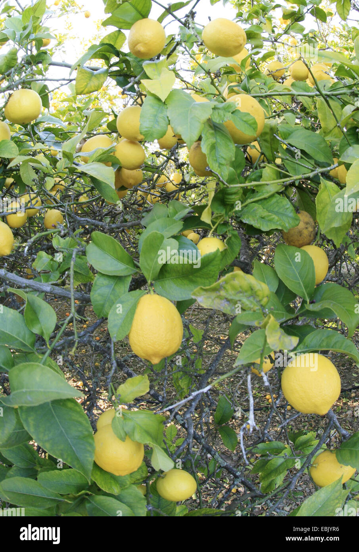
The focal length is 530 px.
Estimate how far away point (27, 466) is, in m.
0.720
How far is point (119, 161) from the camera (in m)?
0.779
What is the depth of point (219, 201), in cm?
68.8
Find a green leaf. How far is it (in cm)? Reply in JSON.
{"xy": [62, 433], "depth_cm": 58.5}
